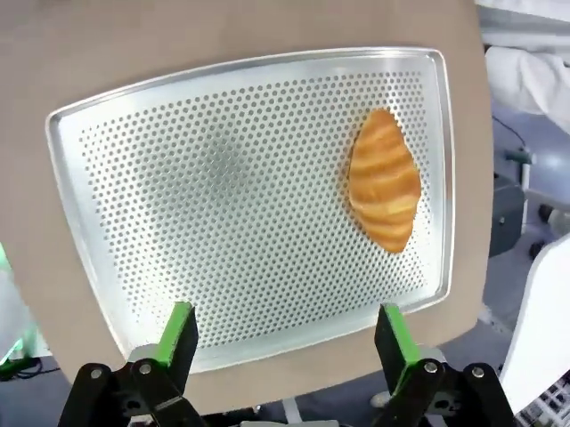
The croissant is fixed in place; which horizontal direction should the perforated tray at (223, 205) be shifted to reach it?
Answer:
right
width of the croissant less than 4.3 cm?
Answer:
no
